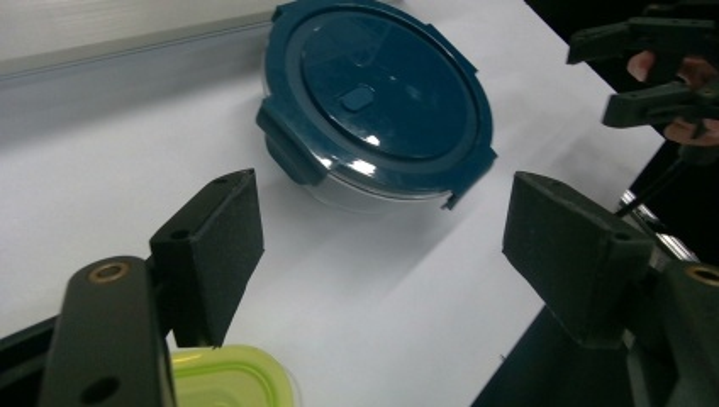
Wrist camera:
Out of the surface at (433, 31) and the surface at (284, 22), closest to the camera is the surface at (284, 22).
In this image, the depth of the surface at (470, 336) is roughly 24.1 cm.
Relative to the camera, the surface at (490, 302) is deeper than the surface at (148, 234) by 6.3 cm.
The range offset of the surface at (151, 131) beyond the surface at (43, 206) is 3.9 cm.
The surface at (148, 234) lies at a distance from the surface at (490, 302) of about 22.2 cm.
